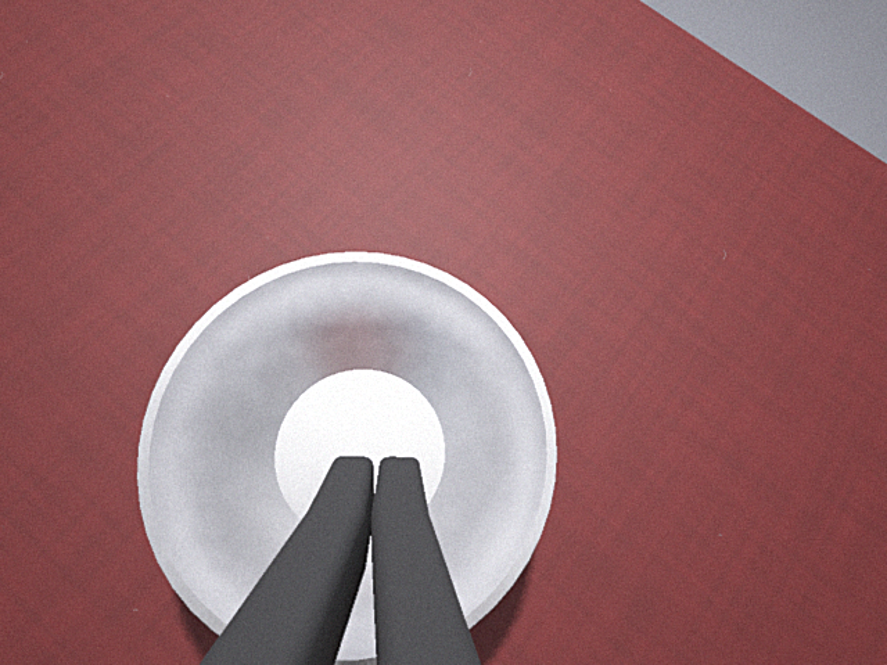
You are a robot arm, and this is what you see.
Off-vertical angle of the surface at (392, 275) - 10 deg
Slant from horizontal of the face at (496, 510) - 51 deg
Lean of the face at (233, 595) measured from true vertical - 24 deg
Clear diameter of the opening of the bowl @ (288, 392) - 12.0 centimetres
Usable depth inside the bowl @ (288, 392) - 3.9 centimetres
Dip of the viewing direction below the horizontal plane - 71 deg
